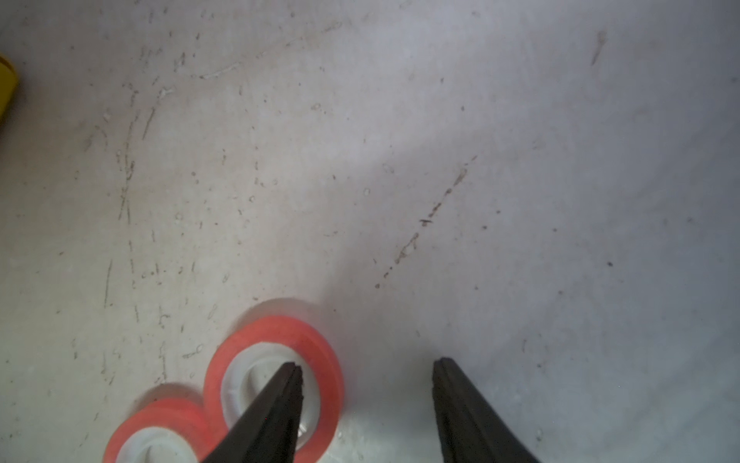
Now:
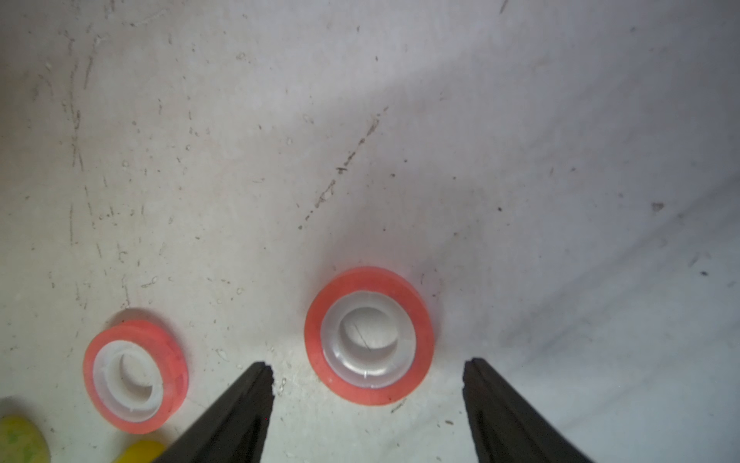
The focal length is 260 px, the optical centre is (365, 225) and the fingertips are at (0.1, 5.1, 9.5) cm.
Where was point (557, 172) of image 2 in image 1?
[671, 223]
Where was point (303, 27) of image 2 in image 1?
[383, 79]
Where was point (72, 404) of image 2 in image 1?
out of view
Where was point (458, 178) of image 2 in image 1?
[560, 230]
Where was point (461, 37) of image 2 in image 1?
[552, 88]
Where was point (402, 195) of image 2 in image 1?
[496, 249]
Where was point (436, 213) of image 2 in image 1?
[536, 269]
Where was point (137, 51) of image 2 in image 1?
[205, 102]
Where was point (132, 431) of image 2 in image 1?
out of view
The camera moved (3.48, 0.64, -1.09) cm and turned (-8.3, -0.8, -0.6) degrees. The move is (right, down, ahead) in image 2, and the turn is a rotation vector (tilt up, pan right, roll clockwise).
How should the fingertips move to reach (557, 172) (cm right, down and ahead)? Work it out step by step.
In image 1: (671, 223)
Lens distortion: small
Without the rotation = (671, 223) rotated by (8.3, 0.8, 0.6) degrees = (683, 188)
Shift in x = 683 - 557 = 126 px
Pixels from centre = 683 - 365 = 318 px
Depth = (focal length * move right - pixels from centre * move ahead) / shift = (260 * 3.48 - 318 * (-1.09)) / 126 = (904.8 - (-346.62)) / 126 = 1251.42 / 126 = 9.9 cm
Right of the camera = (x - centre x) * depth / focal length = (557 - 365) * 9.9 / 260 = 7.3 cm
Down from the camera = (y - centre y) * depth / focal length = (172 - 225) * 9.9 / 260 = -2.0 cm
From the fingertips = (right, down, depth) - fingertips = (7.3, -2.0, 9.9) - (0.1, 5.1, 9.5) = (7.2, -7.1, 0.4) cm
Would the fingertips close on that exact spot? no
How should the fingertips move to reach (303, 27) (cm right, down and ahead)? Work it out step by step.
In image 1: (383, 79)
Lens distortion: small
Without the rotation = (383, 79) rotated by (8.3, 0.8, 0.6) degrees = (391, 25)
Shift in x = 391 - 303 = 88 px
Pixels from centre = 391 - 365 = 26 px
Depth = (focal length * move right - pixels from centre * move ahead) / shift = (260 * 3.48 - 26 * (-1.09)) / 88 = (904.8 - (-28.34)) / 88 = 933.14 / 88 = 10.6 cm
Right of the camera ~ -2.6 cm
Down from the camera ~ -7.5 cm
From the fingertips = (right, down, depth) - fingertips = (-2.6, -7.5, 10.6) - (0.1, 5.1, 9.5) = (-2.7, -12.6, 1.1) cm
Would the fingertips close on that exact spot? no
